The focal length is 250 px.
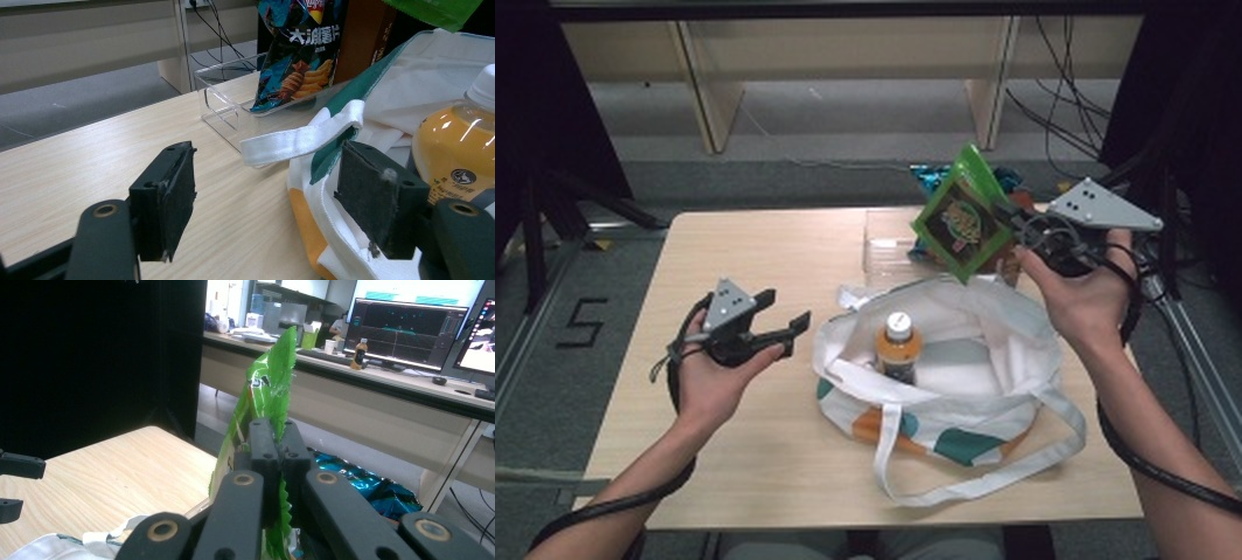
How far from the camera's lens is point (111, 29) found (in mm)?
1296

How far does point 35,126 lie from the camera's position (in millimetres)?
1539

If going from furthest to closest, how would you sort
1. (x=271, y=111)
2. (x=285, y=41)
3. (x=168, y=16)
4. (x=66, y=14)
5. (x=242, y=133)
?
(x=168, y=16)
(x=66, y=14)
(x=285, y=41)
(x=242, y=133)
(x=271, y=111)

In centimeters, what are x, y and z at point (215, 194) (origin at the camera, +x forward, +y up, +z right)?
(28.8, -6.1, -3.6)

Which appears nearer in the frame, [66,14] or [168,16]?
[66,14]

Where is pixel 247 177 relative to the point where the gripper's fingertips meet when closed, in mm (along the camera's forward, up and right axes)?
(195, -38, -9)

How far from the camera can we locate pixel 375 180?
82mm

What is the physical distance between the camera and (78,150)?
1.147ft

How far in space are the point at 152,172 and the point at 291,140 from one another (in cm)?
13.7

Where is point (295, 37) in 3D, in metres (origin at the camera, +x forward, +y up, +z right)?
(0.347, 0.140, 0.065)

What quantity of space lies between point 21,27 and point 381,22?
141.4cm

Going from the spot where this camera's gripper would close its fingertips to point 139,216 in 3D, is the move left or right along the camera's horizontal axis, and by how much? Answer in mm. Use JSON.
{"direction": "left", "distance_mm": 39}

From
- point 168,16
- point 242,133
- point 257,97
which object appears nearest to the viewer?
point 242,133

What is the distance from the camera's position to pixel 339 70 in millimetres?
396

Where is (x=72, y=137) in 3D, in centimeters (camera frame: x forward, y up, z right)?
(37.0, 0.3, -25.8)

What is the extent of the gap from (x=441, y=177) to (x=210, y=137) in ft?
0.921

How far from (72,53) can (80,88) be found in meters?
0.843

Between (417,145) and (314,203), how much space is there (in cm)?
8.8

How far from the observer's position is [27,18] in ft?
3.548

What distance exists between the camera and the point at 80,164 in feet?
1.064

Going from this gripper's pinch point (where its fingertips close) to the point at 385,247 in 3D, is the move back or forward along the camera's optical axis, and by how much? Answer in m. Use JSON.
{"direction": "back", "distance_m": 0.037}

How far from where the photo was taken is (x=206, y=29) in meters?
1.605

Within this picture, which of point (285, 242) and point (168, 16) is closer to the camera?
point (285, 242)

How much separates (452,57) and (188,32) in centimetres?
152.1

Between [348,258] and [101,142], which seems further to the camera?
[101,142]

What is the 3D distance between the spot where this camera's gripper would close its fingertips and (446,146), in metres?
0.117

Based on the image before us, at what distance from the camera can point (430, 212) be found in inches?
2.81
